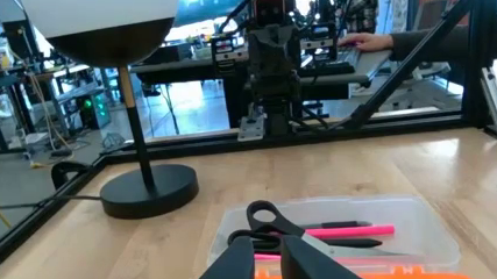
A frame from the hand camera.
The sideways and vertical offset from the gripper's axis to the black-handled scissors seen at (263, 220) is 3.0 cm right and 13.9 cm down.
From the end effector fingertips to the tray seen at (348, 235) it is 33.3 cm.
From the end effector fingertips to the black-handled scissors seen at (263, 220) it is 33.8 cm.
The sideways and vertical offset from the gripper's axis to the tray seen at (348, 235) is 12.1 cm right and 14.3 cm down.
